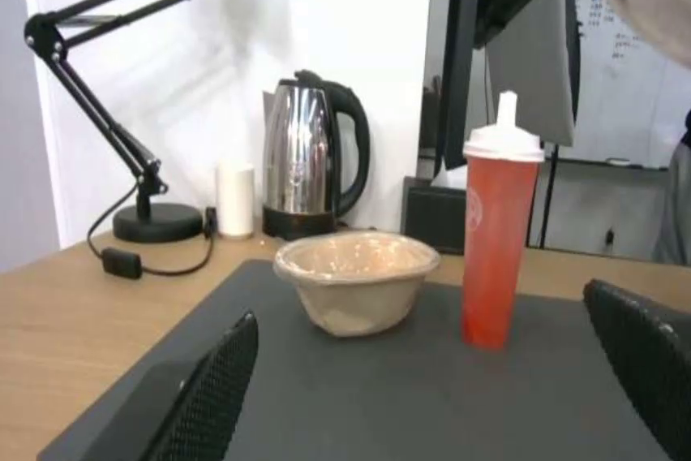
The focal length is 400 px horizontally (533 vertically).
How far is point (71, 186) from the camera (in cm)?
91.4
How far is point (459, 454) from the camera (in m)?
0.319
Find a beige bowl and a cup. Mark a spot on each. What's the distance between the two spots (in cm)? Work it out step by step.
Beige bowl: pixel (358, 282), depth ~ 40.7 cm
Cup: pixel (504, 153), depth ~ 40.2 cm
Gap in the image plane ~ 17.6 cm
Depth gap = 40.7 - 40.2 = 0.5 cm
Straight-line distance = sqrt(gap in the image plane**2 + depth gap**2) = sqrt(17.6**2 + 0.5**2) = 17.6 cm
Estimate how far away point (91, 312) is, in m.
0.456
